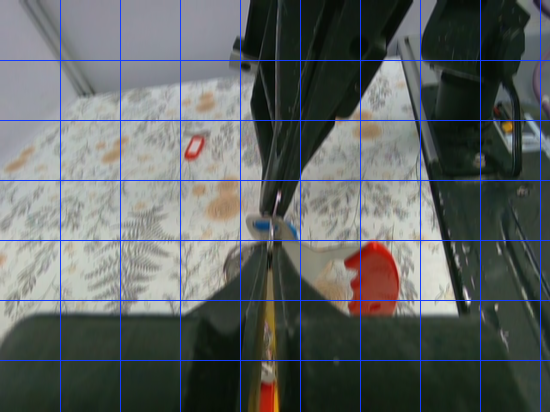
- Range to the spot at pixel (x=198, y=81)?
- About 75.4 cm
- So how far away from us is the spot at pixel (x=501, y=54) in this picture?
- About 30.9 cm
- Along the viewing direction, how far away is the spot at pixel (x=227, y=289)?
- About 9.5 cm
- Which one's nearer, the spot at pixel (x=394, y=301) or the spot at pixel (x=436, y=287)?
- The spot at pixel (x=394, y=301)
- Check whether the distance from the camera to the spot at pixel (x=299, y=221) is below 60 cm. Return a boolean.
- True
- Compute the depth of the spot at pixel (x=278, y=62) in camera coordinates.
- About 13.8 cm
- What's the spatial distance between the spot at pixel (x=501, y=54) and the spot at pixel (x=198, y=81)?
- About 60.8 cm
